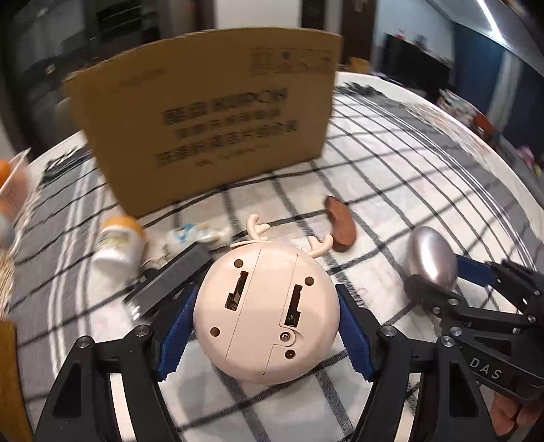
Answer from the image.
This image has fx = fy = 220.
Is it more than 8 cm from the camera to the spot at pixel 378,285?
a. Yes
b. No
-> a
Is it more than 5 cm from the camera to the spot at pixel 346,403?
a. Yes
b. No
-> a
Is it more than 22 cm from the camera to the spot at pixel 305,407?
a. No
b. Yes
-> a
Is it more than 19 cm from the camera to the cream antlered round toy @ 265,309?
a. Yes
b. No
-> b
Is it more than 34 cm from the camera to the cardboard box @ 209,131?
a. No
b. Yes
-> a
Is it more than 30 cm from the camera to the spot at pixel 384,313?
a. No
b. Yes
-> a
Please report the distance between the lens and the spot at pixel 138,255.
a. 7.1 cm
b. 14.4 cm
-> b
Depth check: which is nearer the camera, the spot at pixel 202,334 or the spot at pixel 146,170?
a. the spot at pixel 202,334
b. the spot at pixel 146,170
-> a
